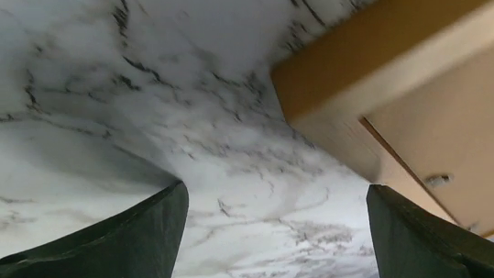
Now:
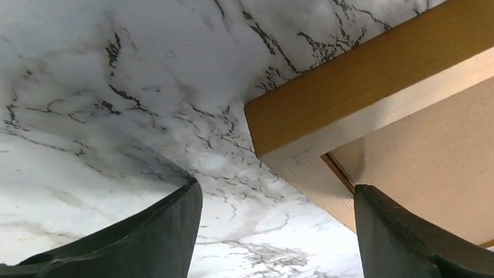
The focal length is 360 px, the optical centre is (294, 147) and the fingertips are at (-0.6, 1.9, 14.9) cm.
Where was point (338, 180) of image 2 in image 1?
[381, 146]
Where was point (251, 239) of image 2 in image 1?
[292, 216]
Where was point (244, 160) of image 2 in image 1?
[277, 131]
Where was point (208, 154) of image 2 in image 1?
[238, 128]
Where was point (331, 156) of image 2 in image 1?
[369, 121]
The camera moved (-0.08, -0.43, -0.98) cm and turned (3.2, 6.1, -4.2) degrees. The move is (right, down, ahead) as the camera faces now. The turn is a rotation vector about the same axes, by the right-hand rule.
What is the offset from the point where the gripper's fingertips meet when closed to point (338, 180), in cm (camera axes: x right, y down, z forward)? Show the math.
In image 1: (381, 146)
Lens distortion: small
With the camera's turn undone = (381, 146) rotated by (-3.2, -6.1, 4.2) degrees = (341, 171)
Disparity in y = 171 − 180 = -9 px, too small to triangulate
Estimated depth ≈ 13.2 cm
Right of the camera = (x − centre x) × depth / focal length = (338 − 294) × 13.2 / 360 = 1.6 cm
Down from the camera = (y − centre y) × depth / focal length = (180 − 147) × 13.2 / 360 = 1.2 cm
From the fingertips = (right, down, depth) − fingertips = (1.6, 1.2, 13.2) − (-0.6, 1.9, 14.9) = (2.2, -0.7, -1.7) cm
Between the fingers? maybe
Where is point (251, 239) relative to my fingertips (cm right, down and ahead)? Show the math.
In image 1: (292, 216)
Lens distortion: small
With the camera's turn undone = (292, 216) rotated by (-3.2, -6.1, 4.2) degrees = (247, 236)
Disparity in x = 247 − 251 = -4 px, too small to triangulate
Estimated depth ≈ 22.6 cm
Right of the camera = (x − centre x) × depth / focal length = (251 − 294) × 22.6 / 360 = -2.7 cm
Down from the camera = (y − centre y) × depth / focal length = (239 − 147) × 22.6 / 360 = 5.8 cm
From the fingertips = (right, down, depth) − fingertips = (-2.7, 5.8, 22.6) − (-0.6, 1.9, 14.9) = (-2.1, 3.9, 7.7) cm
Between the fingers? no
